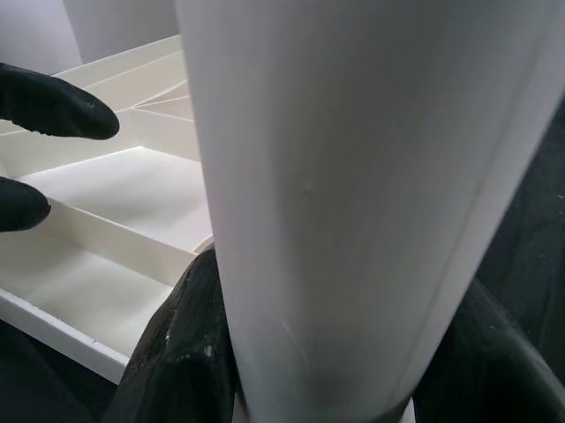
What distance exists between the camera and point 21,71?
0.159 metres

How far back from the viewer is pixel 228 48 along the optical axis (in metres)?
0.048

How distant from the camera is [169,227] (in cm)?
23.1

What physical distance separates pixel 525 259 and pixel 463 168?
19.4cm

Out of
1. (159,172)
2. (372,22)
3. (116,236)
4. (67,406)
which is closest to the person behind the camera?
(372,22)

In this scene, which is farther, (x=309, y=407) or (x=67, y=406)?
(x=67, y=406)

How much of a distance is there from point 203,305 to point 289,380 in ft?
0.063

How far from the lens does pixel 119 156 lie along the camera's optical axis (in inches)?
11.74

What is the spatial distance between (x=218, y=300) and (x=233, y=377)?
14 mm

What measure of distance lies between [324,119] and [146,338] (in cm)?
4.6

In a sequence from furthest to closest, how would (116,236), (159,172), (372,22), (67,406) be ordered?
(159,172)
(116,236)
(67,406)
(372,22)

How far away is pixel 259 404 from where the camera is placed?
0.211 ft

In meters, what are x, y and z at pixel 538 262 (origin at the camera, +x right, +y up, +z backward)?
(0.145, -0.032, -0.202)

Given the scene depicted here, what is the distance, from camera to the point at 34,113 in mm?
163

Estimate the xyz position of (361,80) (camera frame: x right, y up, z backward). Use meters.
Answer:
(0.010, 0.016, -0.044)

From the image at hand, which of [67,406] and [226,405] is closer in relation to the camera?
[226,405]

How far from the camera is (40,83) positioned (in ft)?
0.524

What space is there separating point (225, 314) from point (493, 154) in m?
0.049

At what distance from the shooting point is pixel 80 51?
1.243 ft

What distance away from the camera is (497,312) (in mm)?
61

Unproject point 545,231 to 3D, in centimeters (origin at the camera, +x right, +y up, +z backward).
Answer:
(16.5, -1.6, -22.4)

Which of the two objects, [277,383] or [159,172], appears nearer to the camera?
[277,383]

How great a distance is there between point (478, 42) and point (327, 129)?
2.0 cm
